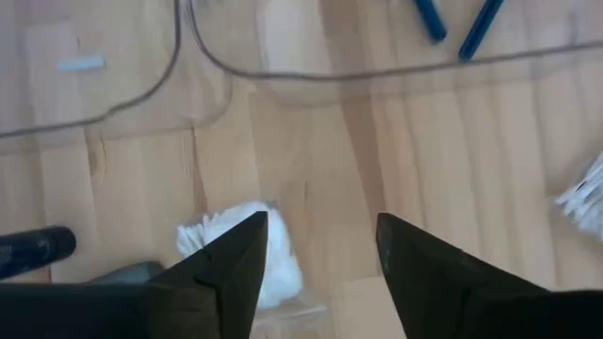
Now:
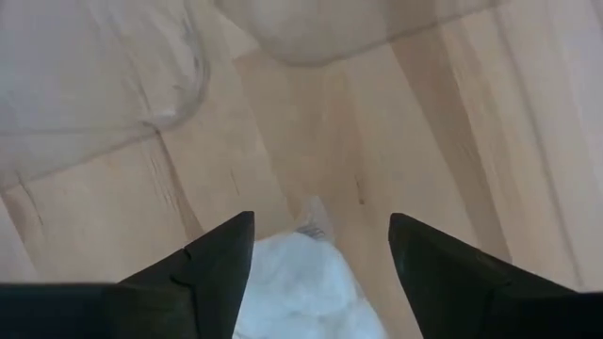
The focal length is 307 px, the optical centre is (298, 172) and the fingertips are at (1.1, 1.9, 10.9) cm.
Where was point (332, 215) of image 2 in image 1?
[285, 198]
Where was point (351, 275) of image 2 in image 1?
[288, 237]
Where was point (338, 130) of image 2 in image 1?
[300, 149]
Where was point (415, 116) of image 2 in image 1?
[348, 149]
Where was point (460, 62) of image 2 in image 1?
[379, 122]
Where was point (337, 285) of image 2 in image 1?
[277, 240]
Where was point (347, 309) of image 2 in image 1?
[281, 257]
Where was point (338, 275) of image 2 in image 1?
[279, 233]
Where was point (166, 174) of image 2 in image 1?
[190, 155]
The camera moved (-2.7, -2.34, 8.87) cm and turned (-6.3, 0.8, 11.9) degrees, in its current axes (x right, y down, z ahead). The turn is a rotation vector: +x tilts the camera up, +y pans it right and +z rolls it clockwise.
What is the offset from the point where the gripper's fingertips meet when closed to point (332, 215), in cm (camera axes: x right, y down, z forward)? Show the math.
Match in image 1: (285, 198)
Lens distortion: small
Without the rotation = (285, 198) rotated by (6.3, -0.8, -11.9) degrees = (283, 167)
Disparity in x = 283 − 332 = -49 px
Pixels from centre = 283 − 298 = -15 px
Depth = (focal length × move right − pixels from centre × move ahead) / disparity = (307 × (-2.7) − (-15) × 8.87) / (-49) = (-828.9 − (-133.05)) / (-49) = -695.85 / (-49) = 14.2 cm
Right of the camera = (x − centre x) × depth / focal length = (332 − 298) × 14.2 / 307 = 1.6 cm
Down from the camera = (y − centre y) × depth / focal length = (215 − 172) × 14.2 / 307 = 2.0 cm
Offset = (right, down, depth) − fingertips = (1.6, 2.0, 14.2) − (1.1, 1.9, 10.9) = (0.5, 0.1, 3.3) cm
Is that point where the fingertips would close? no
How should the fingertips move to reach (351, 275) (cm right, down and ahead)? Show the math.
Match in image 1: (288, 237)
Lens distortion: small
Without the rotation = (288, 237) rotated by (6.3, -0.8, -11.9) degrees = (294, 204)
Disparity in y = 204 − 275 = -71 px
Pixels from centre = 204 − 172 = 32 px
Depth = (focal length × move down − pixels from centre × move ahead) / disparity = (307 × (-2.34) − 32 × 8.87) / (-71) = (-718.38 − 283.84) / (-71) = -1002.22 / (-71) = 14.1 cm
Right of the camera = (x − centre x) × depth / focal length = (351 − 298) × 14.1 / 307 = 2.4 cm
Down from the camera = (y − centre y) × depth / focal length = (275 − 172) × 14.1 / 307 = 4.7 cm
Offset = (right, down, depth) − fingertips = (2.4, 4.7, 14.1) − (1.1, 1.9, 10.9) = (1.3, 2.8, 3.2) cm
Is that point where the fingertips would close? no
